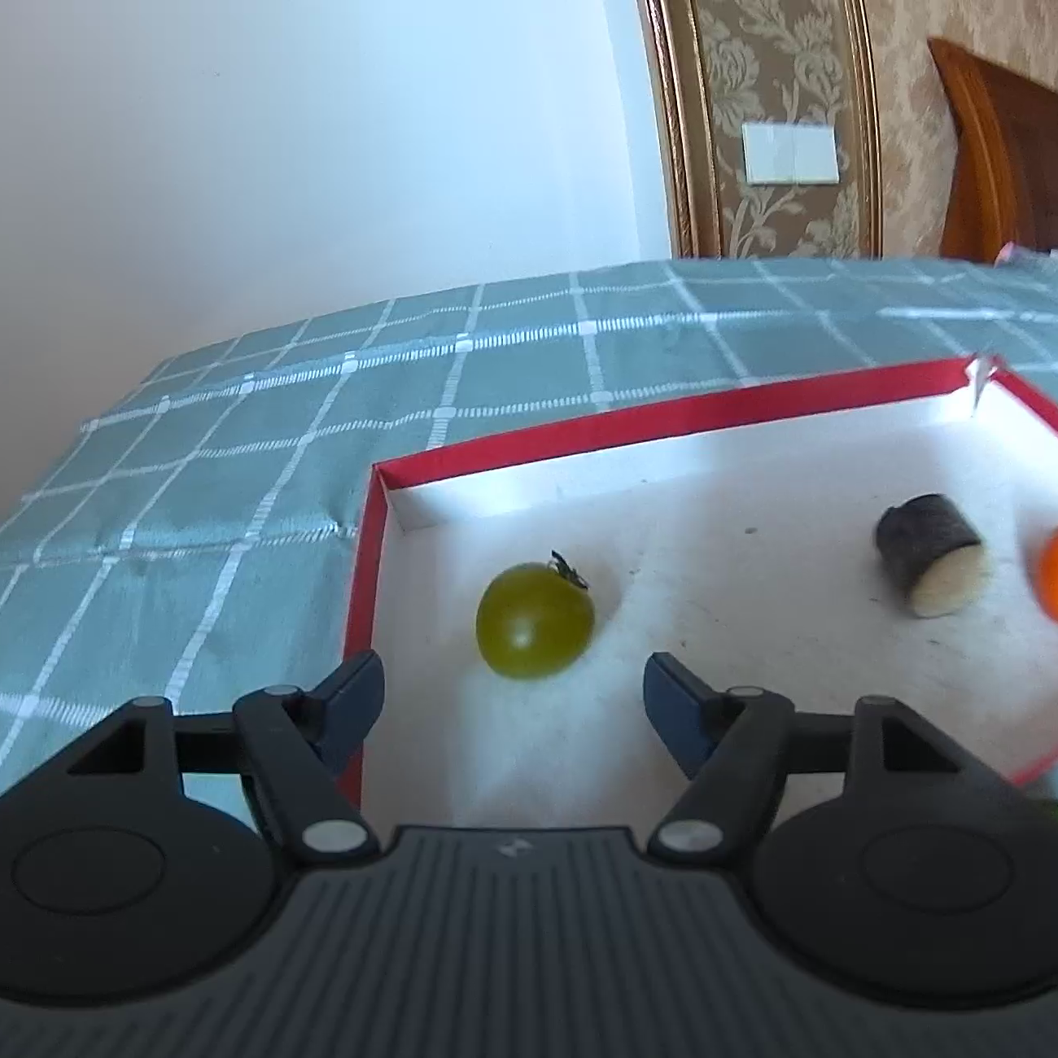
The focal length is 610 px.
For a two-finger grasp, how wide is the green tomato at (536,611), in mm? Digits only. 35
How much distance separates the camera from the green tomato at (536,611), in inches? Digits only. 6.6
